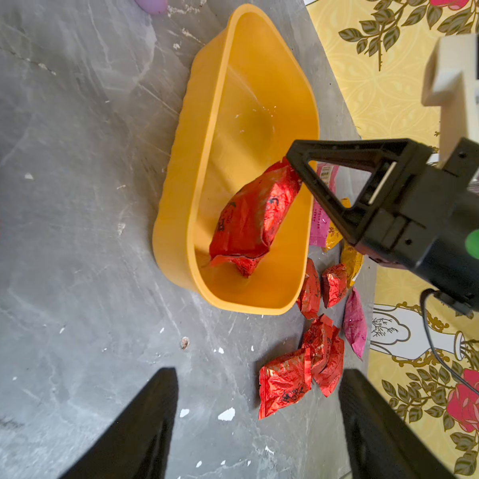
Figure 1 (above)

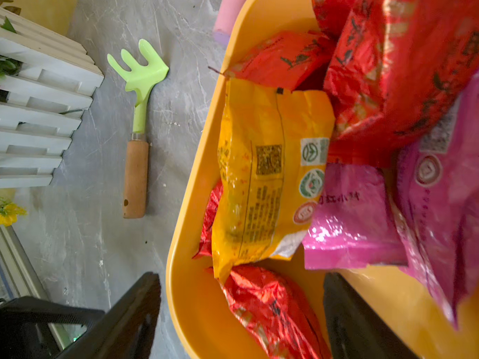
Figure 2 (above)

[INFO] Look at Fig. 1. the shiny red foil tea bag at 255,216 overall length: 3.5 inches
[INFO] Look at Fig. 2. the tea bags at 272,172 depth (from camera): 4.0 inches
